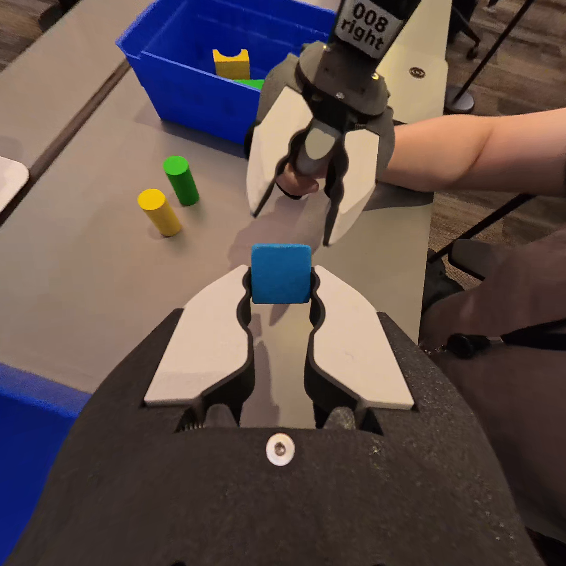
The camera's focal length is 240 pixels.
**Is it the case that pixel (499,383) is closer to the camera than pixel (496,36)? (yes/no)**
yes

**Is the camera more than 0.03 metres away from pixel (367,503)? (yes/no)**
yes

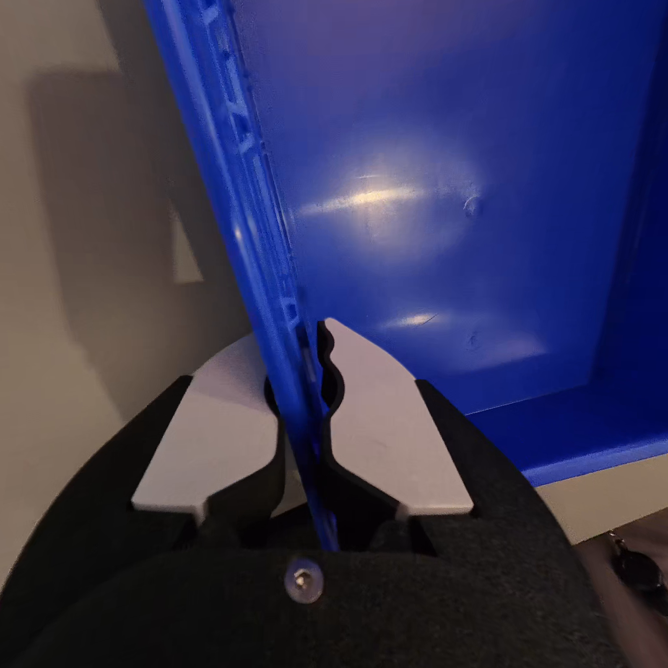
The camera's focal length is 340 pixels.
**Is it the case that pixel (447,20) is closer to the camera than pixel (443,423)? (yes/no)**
no

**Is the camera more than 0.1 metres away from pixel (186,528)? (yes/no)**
no

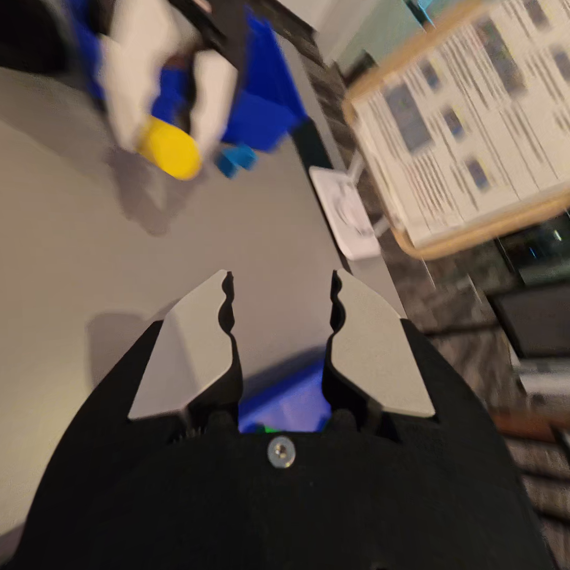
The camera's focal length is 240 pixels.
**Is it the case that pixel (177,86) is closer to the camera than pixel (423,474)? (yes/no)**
no

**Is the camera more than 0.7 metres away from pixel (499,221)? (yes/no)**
no

